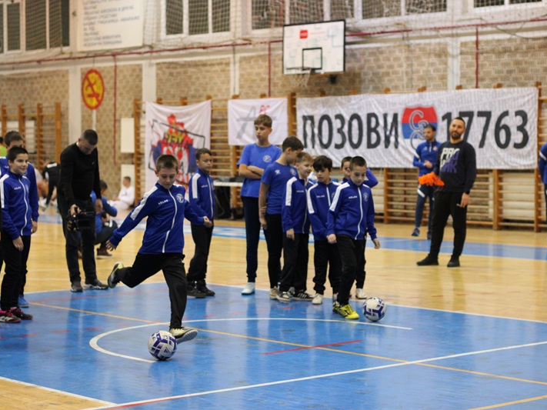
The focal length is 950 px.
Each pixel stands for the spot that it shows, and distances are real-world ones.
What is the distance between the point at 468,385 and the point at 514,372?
0.56 metres

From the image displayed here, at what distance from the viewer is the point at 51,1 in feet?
94.0

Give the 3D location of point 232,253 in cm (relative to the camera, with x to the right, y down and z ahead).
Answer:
(-66, 79, 1539)

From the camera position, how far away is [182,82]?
25589 mm

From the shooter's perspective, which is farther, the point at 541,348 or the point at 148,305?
the point at 148,305

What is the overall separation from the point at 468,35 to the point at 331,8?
144 inches

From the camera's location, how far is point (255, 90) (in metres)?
23.7

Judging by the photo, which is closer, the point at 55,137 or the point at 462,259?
the point at 462,259

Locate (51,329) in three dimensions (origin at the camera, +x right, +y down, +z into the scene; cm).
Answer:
(-197, 111, 843)

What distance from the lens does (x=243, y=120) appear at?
2329cm

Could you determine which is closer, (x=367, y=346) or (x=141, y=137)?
(x=367, y=346)

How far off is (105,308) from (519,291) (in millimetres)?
4693

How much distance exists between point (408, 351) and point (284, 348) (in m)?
0.98

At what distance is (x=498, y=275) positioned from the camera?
1231cm

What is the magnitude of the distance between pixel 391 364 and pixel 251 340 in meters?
1.45

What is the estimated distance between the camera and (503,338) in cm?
789

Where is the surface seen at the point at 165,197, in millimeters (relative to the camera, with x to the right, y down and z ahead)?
(-902, -64, 7881)

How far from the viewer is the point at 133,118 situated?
26604 millimetres

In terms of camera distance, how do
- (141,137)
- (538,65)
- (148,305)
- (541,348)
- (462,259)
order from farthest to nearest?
(141,137), (538,65), (462,259), (148,305), (541,348)

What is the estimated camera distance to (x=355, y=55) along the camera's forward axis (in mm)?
21779

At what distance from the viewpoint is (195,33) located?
25.3 m

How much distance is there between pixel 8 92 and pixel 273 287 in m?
22.1

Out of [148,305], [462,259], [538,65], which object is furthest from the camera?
[538,65]
